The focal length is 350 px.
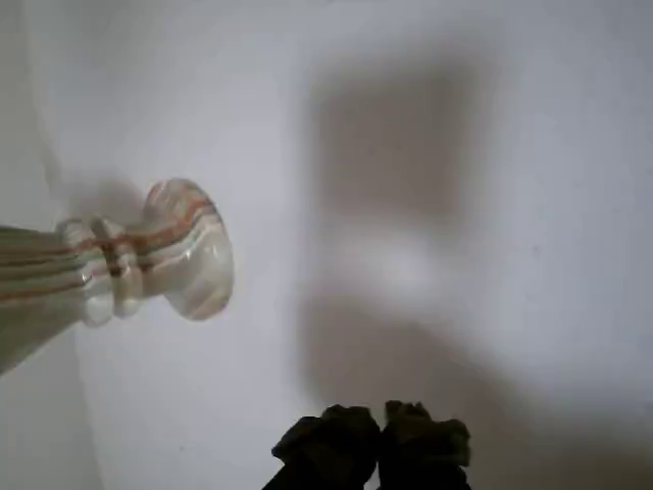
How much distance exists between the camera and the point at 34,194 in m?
0.296

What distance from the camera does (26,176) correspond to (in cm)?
29.4

